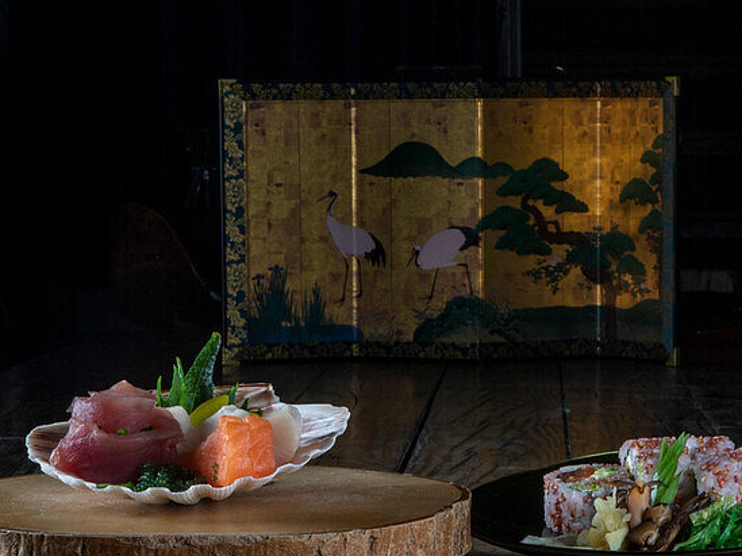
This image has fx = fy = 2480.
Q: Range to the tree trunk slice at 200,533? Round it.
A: 110 centimetres
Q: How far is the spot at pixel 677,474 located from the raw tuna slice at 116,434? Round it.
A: 26 centimetres
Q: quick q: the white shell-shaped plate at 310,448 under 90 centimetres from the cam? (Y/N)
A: N
